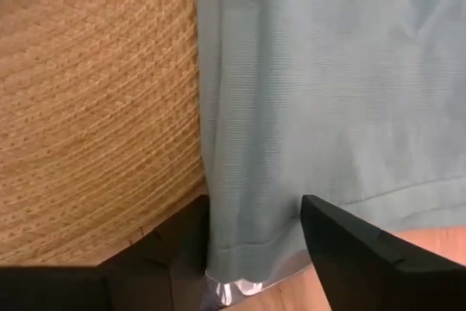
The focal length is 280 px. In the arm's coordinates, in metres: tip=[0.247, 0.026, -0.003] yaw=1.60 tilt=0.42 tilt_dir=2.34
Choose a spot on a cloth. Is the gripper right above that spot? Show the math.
Cloth: pixel (323, 103)
Spot straight below the gripper: (257, 205)
Gap right in the image ≈ 0.028 m
Gap up in the image ≈ 0.041 m
Image right, in the arm's axes = (cos(yaw), sin(yaw)) = (cos(1.60), sin(1.60)) = (-0.029, 1.000)
Image up, in the arm's axes = (-sin(yaw), cos(yaw)) = (-1.000, -0.029)
Move = gap right × image right + gap up × image up = 0.028 × (-0.029, 1.000) + 0.041 × (-1.000, -0.029) = (-0.042, 0.027) m
New position = tip + move = (0.247, 0.026) + (-0.042, 0.027) = (0.205, 0.053) m
Length of the move = √((-0.042)² + 0.027²) = 0.050 m
Lined up (within 0.02 m)? 0.050 ≥ 0.02, so no
